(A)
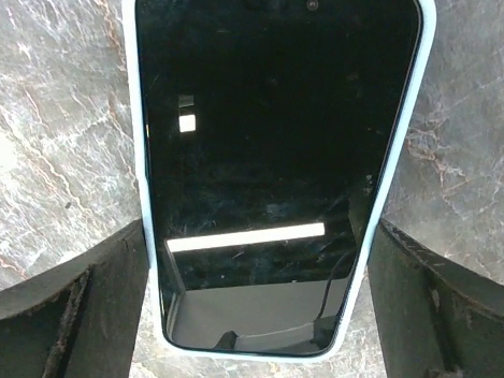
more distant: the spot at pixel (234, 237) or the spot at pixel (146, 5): spot at pixel (234, 237)
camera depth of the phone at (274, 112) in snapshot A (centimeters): 11.9
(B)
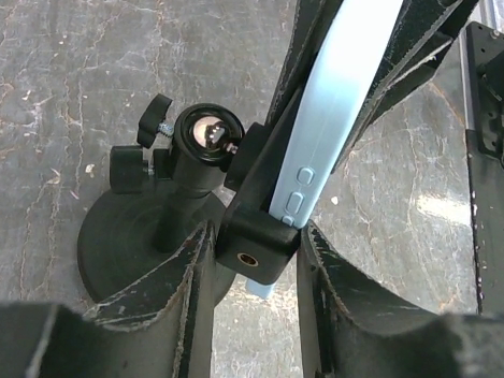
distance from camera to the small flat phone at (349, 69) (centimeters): 8.5
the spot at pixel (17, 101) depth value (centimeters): 31.9
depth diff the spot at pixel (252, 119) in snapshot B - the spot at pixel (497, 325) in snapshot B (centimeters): 34.4
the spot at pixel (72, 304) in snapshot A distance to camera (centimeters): 8.8
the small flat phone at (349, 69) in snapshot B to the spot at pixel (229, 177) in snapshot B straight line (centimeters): 7.3
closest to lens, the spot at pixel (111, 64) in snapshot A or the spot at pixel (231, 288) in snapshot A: spot at pixel (111, 64) in snapshot A
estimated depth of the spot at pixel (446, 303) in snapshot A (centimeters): 8.3
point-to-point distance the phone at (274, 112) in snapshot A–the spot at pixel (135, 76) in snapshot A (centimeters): 3.9
